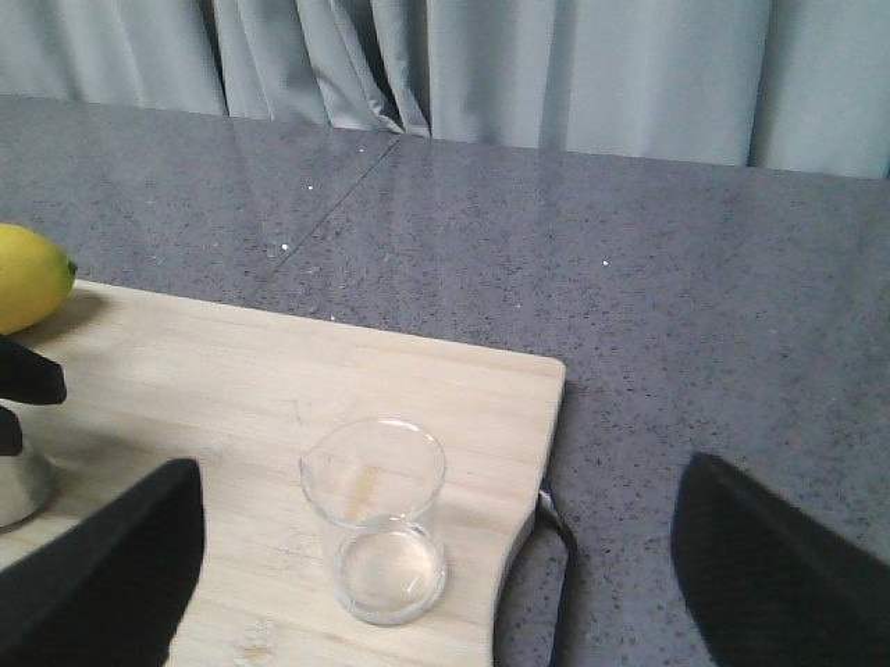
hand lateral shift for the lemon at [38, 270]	left: 0.219 m
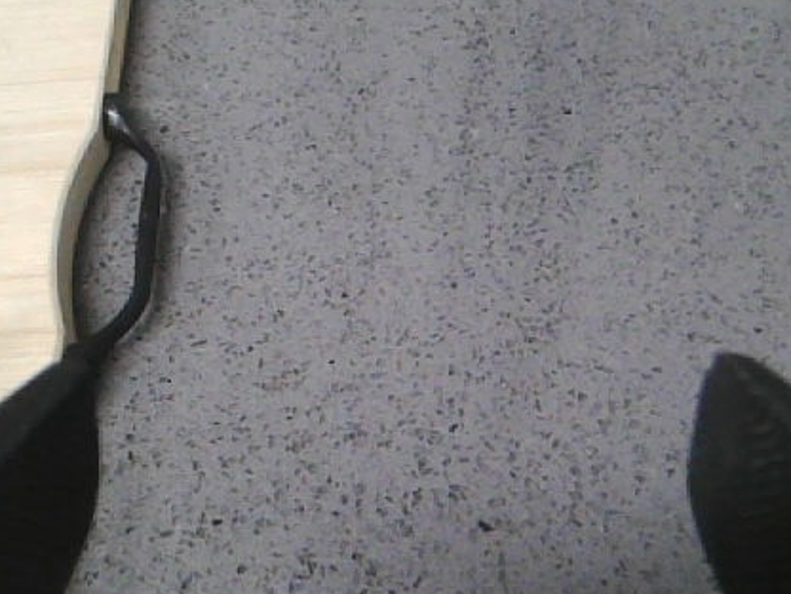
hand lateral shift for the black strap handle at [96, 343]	left: 0.090 m
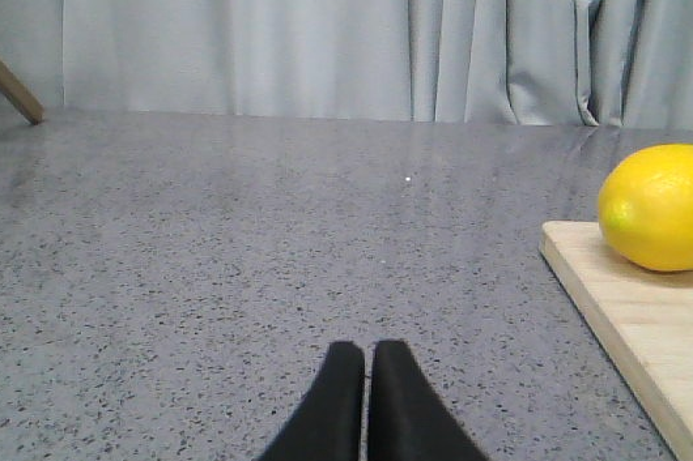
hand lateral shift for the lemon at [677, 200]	right: 0.149 m
